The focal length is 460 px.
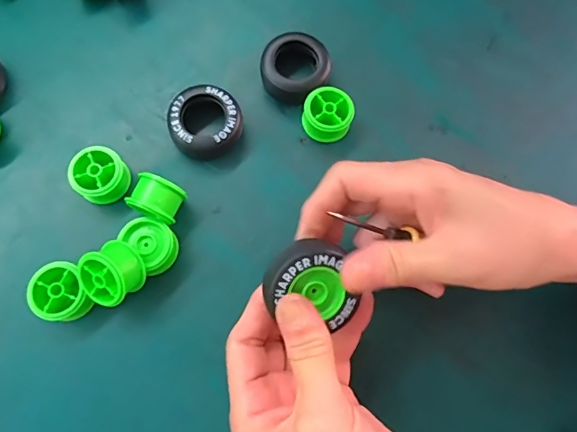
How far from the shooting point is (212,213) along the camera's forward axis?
1.028ft

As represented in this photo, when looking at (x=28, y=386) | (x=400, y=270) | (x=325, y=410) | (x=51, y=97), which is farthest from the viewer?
(x=51, y=97)

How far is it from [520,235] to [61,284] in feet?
0.83

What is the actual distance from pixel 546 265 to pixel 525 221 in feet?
0.08

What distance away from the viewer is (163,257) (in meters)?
0.28

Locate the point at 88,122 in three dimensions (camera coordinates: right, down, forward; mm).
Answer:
(-142, -67, 320)

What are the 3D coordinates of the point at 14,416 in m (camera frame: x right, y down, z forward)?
(-0.165, 0.120, 0.280)

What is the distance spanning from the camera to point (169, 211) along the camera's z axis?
0.929ft

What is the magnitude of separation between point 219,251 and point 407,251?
132 millimetres

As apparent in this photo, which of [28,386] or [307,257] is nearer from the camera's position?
[307,257]

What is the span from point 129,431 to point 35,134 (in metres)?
0.21

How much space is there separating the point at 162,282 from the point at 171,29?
188mm

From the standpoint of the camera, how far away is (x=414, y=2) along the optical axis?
36.3 centimetres

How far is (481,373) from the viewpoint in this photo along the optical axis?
0.29 meters

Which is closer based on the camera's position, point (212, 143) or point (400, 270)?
point (400, 270)

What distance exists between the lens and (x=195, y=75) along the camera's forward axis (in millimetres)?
329

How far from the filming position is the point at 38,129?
0.32m

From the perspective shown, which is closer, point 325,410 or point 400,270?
point 325,410

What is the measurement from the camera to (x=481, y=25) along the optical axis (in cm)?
36.2

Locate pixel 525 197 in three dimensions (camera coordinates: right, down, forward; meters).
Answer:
(0.118, -0.009, 0.227)

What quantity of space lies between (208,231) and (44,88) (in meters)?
0.16

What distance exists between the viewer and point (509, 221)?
0.21 meters

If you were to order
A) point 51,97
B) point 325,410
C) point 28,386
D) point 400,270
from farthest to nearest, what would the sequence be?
point 51,97 > point 28,386 > point 400,270 > point 325,410
